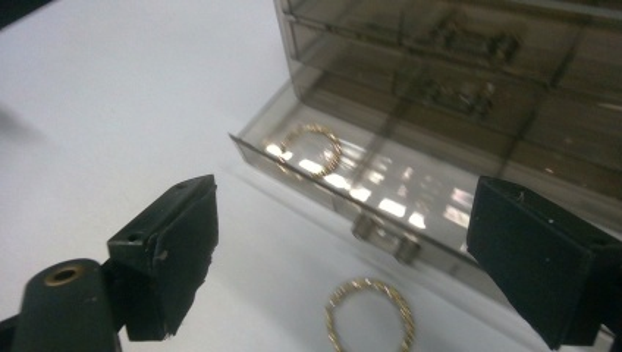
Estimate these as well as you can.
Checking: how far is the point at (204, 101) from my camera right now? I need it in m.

0.273

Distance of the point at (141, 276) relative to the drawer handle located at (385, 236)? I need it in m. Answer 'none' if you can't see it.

0.130

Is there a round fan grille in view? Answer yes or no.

no

